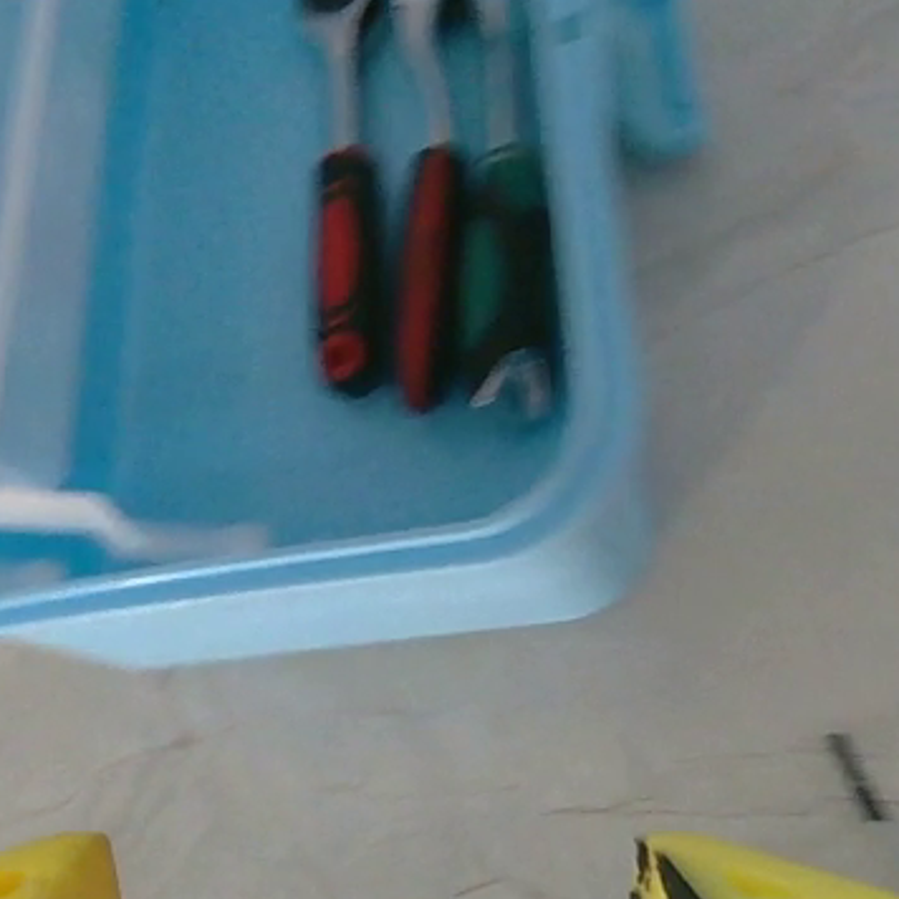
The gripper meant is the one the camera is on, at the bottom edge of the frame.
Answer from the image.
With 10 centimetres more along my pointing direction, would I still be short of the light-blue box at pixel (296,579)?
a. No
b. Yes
a.
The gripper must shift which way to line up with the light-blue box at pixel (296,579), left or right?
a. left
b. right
a.
